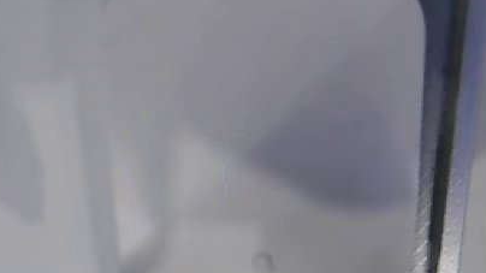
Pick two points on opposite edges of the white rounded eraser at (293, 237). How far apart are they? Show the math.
Physical size ≈ 6.1 cm
Edge pixels: (118, 237), (414, 237)
Size in pixels = 414 - 118 = 296 px
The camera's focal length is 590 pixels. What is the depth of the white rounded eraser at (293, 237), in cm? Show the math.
Depth = focal length * physical size / size in pixels = 590 * 6.1 / 296 = 12.2 cm
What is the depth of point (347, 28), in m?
0.11
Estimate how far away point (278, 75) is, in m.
0.12
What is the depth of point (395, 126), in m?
0.12
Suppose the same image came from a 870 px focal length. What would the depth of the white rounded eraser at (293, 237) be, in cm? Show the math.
Depth = focal length * physical size / size in pixels = 870 * 6.1 / 296 = 17.9 cm
